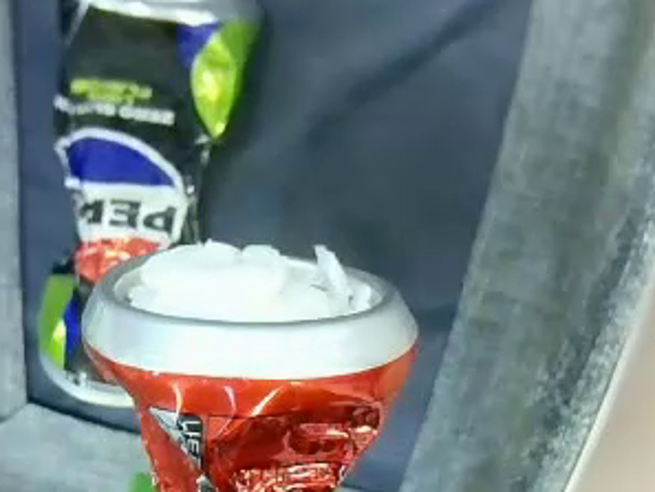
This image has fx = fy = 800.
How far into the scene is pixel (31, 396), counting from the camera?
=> 31.4cm
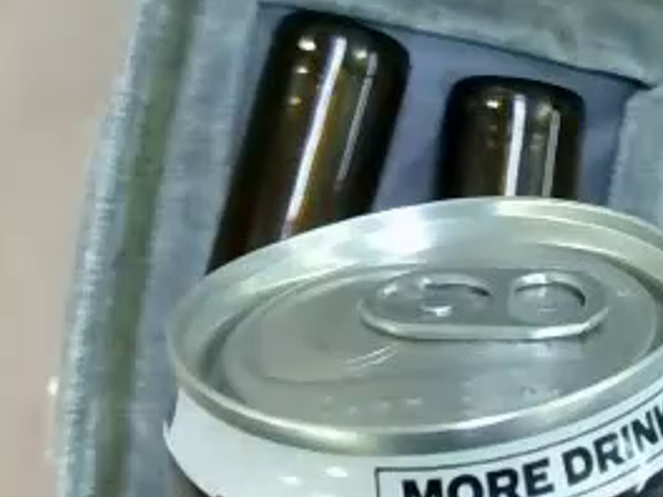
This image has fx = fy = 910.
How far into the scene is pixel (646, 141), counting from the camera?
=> 35.9cm
